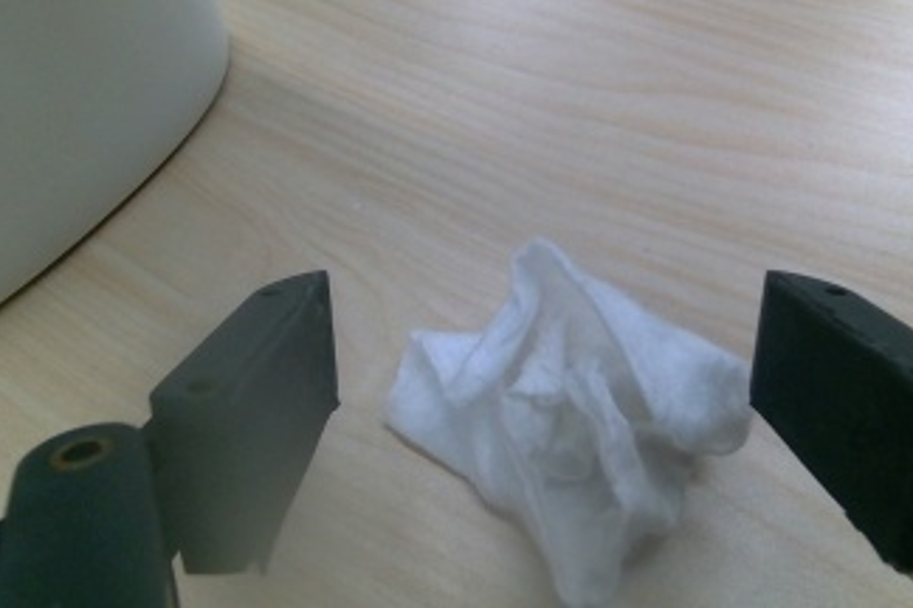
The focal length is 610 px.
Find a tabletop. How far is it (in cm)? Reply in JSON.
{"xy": [767, 114], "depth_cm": 19.6}
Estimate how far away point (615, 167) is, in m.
0.187
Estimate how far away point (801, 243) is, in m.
0.170
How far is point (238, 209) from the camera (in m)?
0.187
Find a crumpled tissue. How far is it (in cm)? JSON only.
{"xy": [573, 420], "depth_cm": 11.7}
